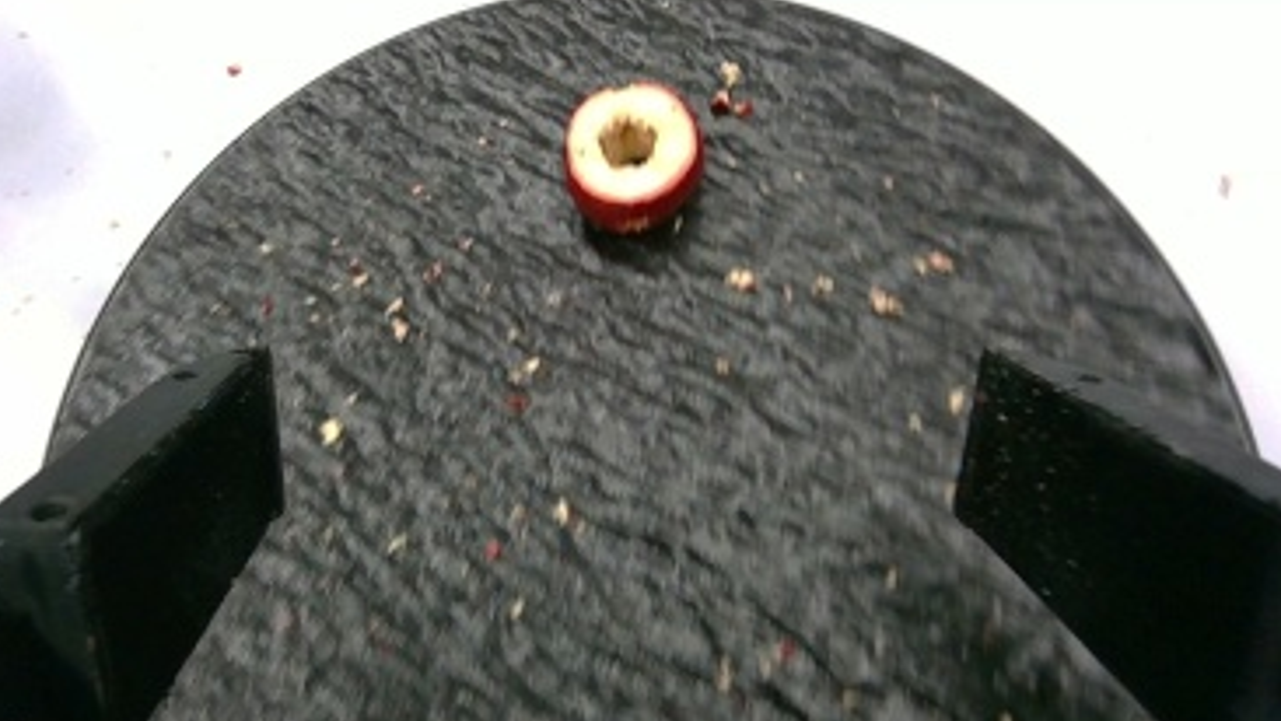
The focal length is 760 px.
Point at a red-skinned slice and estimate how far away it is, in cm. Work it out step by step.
Location: (635, 141)
Opposite edges: (633, 85), (633, 229)
Apparent size = 229 - 85 = 144 px
True size ≈ 3.0 cm
Distance = focal length × true size / apparent size = 760 × 3.0 / 144 = 15.8 cm
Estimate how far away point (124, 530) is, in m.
0.06
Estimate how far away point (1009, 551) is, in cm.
8.6
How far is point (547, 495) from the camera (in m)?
0.14
